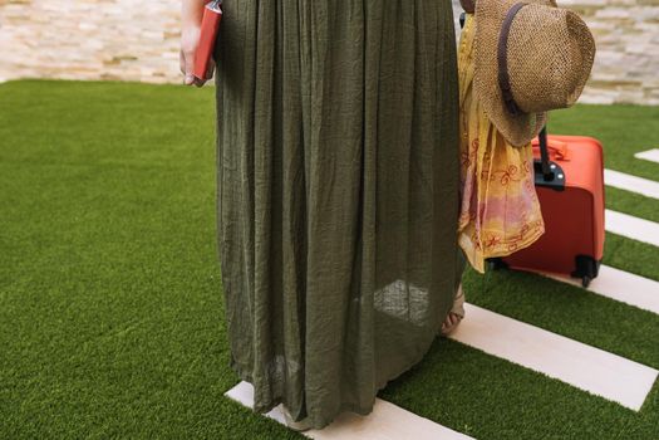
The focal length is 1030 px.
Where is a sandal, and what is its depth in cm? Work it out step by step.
Pixel: (455, 312)
Edges: (447, 335), (461, 283)
Size in the image = sqrt((461 - 447)^2 + (335 - 283)^2) = 54 px
Physical size ≈ 14.3 cm
Distance = focal length * physical size / size in the image = 1030 * 14.3 / 54 = 272.8 cm
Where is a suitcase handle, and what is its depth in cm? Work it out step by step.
Pixel: (545, 155)
Edges: (542, 127), (547, 180)
Size in the image = sqrt((547 - 542)^2 + (180 - 127)^2) = 53 px
Physical size ≈ 14.4 cm
Distance = focal length * physical size / size in the image = 1030 * 14.4 / 53 = 279.8 cm
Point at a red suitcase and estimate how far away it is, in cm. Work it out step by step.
Pixel: (566, 209)
Edges: (557, 274), (575, 136)
Size in the image = sqrt((575 - 557)^2 + (274 - 136)^2) = 139 px
Physical size ≈ 38.9 cm
Distance = focal length * physical size / size in the image = 1030 * 38.9 / 139 = 288.3 cm
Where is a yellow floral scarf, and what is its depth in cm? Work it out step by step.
Pixel: (491, 177)
Edges: (466, 14), (503, 255)
Size in the image = sqrt((503 - 466)^2 + (255 - 14)^2) = 244 px
Physical size ≈ 57.9 cm
Distance = focal length * physical size / size in the image = 1030 * 57.9 / 244 = 244.4 cm
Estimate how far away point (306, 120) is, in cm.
219.1
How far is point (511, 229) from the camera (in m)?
2.452
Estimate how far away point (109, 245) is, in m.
3.252
